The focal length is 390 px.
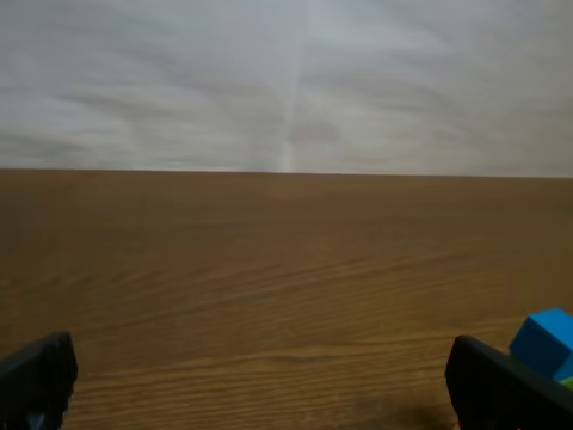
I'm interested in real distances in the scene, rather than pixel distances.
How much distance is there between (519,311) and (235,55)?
19.59 inches

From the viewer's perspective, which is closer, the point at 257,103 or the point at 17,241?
the point at 17,241

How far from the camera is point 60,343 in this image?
0.09 metres

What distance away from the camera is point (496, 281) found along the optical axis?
1.657 ft

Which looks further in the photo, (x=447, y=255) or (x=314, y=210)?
(x=314, y=210)

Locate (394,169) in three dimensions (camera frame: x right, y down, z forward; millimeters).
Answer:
(211, -91, 782)

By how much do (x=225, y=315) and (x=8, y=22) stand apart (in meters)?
0.45

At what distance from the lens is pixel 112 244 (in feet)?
1.39

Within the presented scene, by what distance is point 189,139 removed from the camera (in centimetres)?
61.1

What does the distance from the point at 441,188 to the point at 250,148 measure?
0.38 m

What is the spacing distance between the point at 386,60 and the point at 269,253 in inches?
15.86

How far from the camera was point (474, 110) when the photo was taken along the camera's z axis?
77.3cm

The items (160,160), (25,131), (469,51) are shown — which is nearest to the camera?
(25,131)

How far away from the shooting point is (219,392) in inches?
11.40

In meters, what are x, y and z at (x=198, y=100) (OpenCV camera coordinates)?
(-0.135, -0.175, 0.585)

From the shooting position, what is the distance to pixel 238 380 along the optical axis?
30.3cm

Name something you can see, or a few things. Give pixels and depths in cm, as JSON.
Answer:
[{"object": "blue cube", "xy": [558, 342], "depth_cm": 23.5}, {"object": "pale wall", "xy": [265, 84], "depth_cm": 60.8}]

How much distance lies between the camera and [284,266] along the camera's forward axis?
1.467 ft
